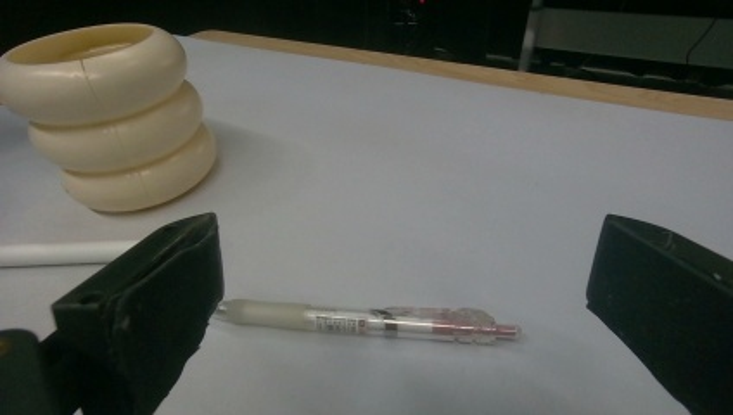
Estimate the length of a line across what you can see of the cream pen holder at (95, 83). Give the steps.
True span ≈ 12.7 cm
Opposite edges: (76, 29), (137, 207)
Span in the image = √((137 - 76)² + (207 - 29)²) = 188 px
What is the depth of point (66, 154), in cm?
21.7
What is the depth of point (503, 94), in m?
0.358
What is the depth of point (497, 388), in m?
0.153
